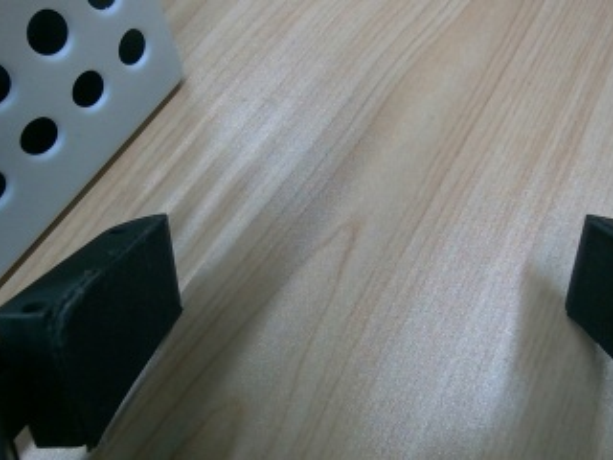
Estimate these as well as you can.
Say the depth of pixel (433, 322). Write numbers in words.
Nine centimetres
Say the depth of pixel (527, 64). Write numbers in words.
Twelve centimetres
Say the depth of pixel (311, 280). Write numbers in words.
Ten centimetres
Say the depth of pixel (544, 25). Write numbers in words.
Thirteen centimetres
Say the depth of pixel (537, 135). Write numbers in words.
Eleven centimetres
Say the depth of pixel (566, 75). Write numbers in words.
Twelve centimetres
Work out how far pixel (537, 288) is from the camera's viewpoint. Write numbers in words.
Ten centimetres
